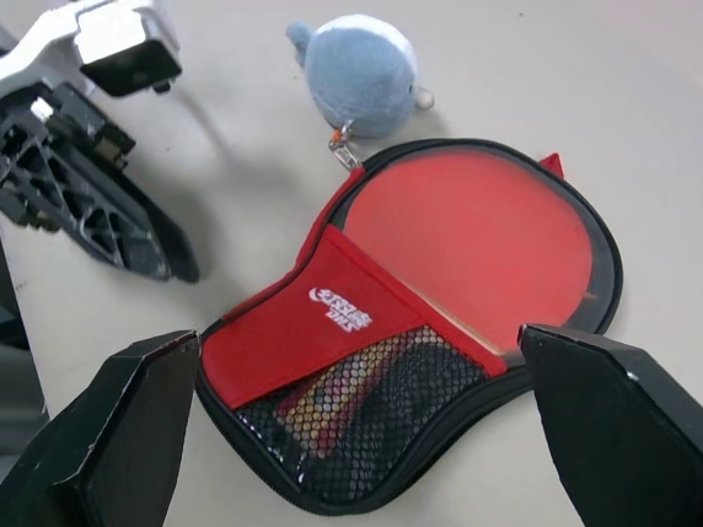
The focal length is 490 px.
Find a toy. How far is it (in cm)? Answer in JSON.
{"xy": [357, 60], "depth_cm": 30.8}
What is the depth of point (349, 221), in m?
0.292
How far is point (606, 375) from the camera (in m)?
0.074
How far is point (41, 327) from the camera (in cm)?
25.2
